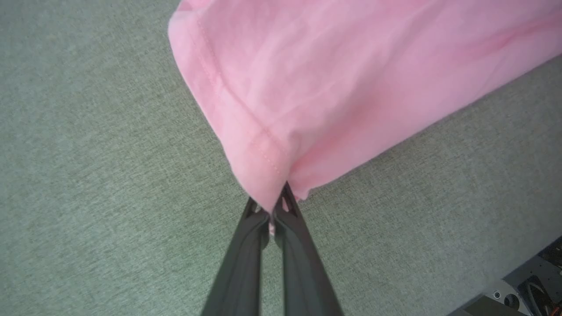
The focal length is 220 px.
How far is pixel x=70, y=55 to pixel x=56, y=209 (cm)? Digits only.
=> 10.4
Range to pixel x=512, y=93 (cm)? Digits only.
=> 12.7
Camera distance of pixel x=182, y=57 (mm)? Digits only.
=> 124
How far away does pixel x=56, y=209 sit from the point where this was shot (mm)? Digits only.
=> 130
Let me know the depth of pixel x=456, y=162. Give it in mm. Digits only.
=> 127
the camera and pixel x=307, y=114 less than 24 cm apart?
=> Yes
